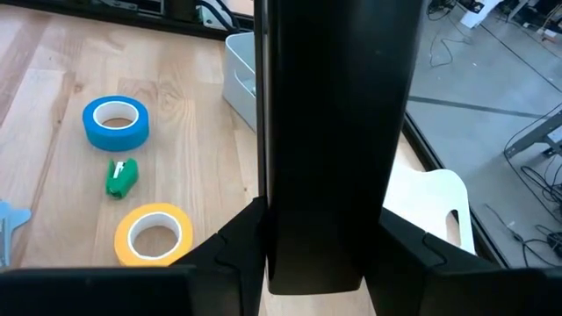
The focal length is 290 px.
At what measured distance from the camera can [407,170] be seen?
348 mm

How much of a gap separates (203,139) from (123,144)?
8.8cm

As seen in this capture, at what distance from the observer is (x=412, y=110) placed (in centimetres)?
231.7

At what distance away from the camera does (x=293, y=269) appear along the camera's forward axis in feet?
0.282

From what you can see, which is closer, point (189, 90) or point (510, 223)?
point (189, 90)

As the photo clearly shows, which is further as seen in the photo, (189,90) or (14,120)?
(189,90)

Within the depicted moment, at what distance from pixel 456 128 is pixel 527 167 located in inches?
25.49

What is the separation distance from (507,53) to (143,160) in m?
5.391

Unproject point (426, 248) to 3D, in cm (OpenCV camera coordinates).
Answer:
(3.3, 2.0, 6.5)

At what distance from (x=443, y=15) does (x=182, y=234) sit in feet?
17.709

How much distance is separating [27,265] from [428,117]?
8.412 feet

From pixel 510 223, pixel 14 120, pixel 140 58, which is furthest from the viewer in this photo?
pixel 510 223

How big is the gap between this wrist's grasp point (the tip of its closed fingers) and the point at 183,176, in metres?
0.233

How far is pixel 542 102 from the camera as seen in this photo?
333.7 cm

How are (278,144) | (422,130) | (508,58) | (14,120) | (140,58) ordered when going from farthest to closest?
(508,58)
(422,130)
(140,58)
(14,120)
(278,144)

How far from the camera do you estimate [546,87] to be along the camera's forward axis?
12.189 feet

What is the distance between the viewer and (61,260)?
0.746ft

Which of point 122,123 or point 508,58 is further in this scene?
point 508,58

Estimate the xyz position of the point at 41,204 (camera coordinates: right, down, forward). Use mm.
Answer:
(-212, 39, 248)

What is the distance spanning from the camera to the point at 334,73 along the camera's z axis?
0.060 metres

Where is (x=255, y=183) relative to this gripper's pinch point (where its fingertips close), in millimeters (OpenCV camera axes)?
(-42, 9, 226)

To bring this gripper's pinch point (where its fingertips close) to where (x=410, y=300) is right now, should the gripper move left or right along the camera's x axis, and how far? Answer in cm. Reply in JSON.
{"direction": "right", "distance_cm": 1.9}

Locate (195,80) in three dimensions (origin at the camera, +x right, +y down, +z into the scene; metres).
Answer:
(-0.127, -0.115, 0.412)

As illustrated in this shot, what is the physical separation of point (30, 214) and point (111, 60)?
0.765 feet

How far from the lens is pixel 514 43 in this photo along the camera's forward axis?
14.258ft

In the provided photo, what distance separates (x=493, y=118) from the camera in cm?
268.3

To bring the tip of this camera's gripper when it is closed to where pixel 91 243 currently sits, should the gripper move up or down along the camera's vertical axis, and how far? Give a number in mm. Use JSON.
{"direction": "down", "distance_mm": 53}
